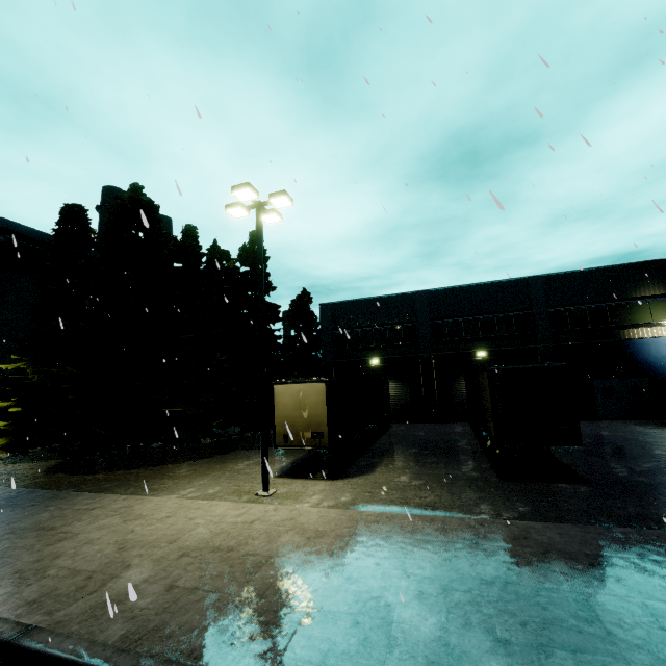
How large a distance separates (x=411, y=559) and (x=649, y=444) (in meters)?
14.8

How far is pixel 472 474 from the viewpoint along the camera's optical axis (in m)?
11.6

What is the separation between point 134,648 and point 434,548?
4.94 m

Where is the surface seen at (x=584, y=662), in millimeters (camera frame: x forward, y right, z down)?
(3725, 2811, 3684)

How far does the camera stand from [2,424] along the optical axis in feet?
66.7

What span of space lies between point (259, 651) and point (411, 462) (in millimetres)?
10403

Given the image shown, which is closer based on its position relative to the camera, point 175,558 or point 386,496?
point 175,558

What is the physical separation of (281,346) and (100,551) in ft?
53.9

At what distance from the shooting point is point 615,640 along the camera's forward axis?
13.1 ft

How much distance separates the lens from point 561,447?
1469cm

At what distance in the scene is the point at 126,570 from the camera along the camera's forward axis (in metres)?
6.19

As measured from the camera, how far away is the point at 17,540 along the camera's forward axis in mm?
7789

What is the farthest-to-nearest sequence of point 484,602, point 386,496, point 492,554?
1. point 386,496
2. point 492,554
3. point 484,602

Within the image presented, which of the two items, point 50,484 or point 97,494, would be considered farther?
point 50,484

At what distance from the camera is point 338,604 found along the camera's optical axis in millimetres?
4930

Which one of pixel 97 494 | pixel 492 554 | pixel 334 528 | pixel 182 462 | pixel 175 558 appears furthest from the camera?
pixel 182 462

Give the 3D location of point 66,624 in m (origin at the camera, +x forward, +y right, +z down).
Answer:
(4.81, -3.86, 4.22)

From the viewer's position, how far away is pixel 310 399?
40.2ft

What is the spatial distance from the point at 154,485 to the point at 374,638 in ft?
35.8

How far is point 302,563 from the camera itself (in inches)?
240

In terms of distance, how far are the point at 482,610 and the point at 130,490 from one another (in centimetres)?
1186

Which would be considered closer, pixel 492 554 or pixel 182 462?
pixel 492 554

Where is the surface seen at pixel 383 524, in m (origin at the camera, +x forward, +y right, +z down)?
(7.52, 1.14, 4.34)
